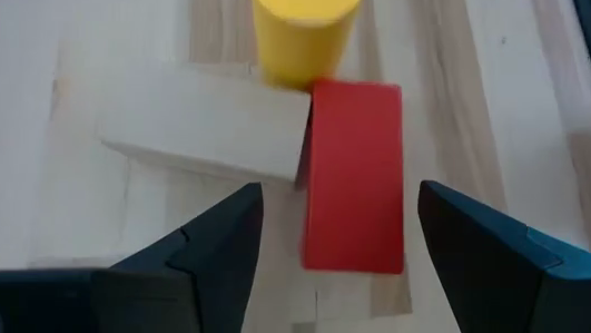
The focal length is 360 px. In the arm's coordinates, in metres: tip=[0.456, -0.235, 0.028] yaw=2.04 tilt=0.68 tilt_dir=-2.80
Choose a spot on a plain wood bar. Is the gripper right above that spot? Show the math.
Plain wood bar: at (206, 133)
Going straight down, the gripper lands at: (340, 199)
Gap right in the image ≈ -0.042 m
Gap up in the image ≈ 0.020 m
Image right, in the arm's axes = (cos(yaw), sin(yaw)) = (cos(2.04), sin(2.04)) = (-0.452, 0.892)
Image up, in the arm's axes = (-sin(yaw), cos(yaw)) = (-0.892, -0.452)
Move = gap right * image right + gap up * image up = -0.042 * (-0.452, 0.892) + 0.020 * (-0.892, -0.452) = (0.001, -0.047) m
Target = tip + move = (0.456, -0.235) + (0.001, -0.047) = (0.457, -0.282) m
Length of the move = sqrt(0.001^2 + (-0.047)^2) = 0.047 m
Lined up (within 0.02 m)? 0.047 >= 0.02, so no
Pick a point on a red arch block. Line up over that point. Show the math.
Red arch block: at (354, 175)
Going straight down, the gripper lands at: (340, 199)
Gap right in the image ≈ 0.004 m
Gap up in the image ≈ 0.007 m
Image right, in the arm's axes = (cos(yaw), sin(yaw)) = (cos(2.04), sin(2.04)) = (-0.452, 0.892)
Image up, in the arm's axes = (-sin(yaw), cos(yaw)) = (-0.892, -0.452)
Move = gap right * image right + gap up * image up = 0.004 * (-0.452, 0.892) + 0.007 * (-0.892, -0.452) = (-0.008, 0.000) m
Target = tip + move = (0.456, -0.235) + (-0.008, 0.000) = (0.448, -0.235) m
Length of the move = sqrt((-0.008)^2 + 0.000^2) = 0.008 m
Lined up before the move (within 0.02 m)? 0.008 < 0.02, so yes
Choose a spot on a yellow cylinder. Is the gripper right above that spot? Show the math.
Yellow cylinder: at (306, 6)
Going straight down, the gripper lands at: (340, 199)
Gap right in the image ≈ -0.014 m
Gap up in the image ≈ 0.044 m
Image right, in the arm's axes = (cos(yaw), sin(yaw)) = (cos(2.04), sin(2.04)) = (-0.452, 0.892)
Image up, in the arm's axes = (-sin(yaw), cos(yaw)) = (-0.892, -0.452)
Move = gap right * image right + gap up * image up = -0.014 * (-0.452, 0.892) + 0.044 * (-0.892, -0.452) = (-0.033, -0.032) m
Target = tip + move = (0.456, -0.235) + (-0.033, -0.032) = (0.423, -0.267) m
Length of the move = sqrt((-0.033)^2 + (-0.032)^2) = 0.046 m
Lined up (within 0.02 m)? 0.046 >= 0.02, so no
